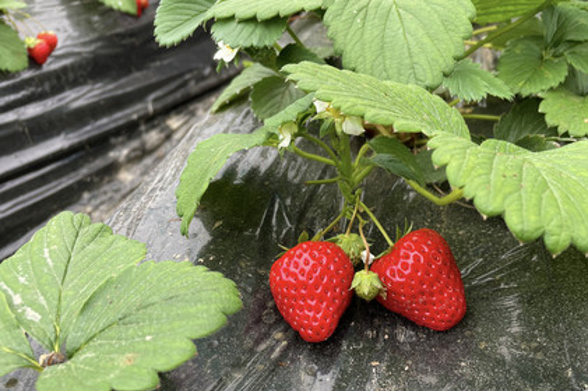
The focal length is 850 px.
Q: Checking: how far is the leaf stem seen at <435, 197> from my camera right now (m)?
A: It's about 0.374 m away.
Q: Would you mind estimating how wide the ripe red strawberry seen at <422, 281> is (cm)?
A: Something like 3.5 cm.
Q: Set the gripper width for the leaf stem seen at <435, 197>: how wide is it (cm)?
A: I'd say 0.3 cm.
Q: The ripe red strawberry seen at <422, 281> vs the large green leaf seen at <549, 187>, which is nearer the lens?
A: The large green leaf is in front.
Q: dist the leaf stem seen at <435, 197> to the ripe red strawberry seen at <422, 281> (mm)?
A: That's roughly 49 mm.
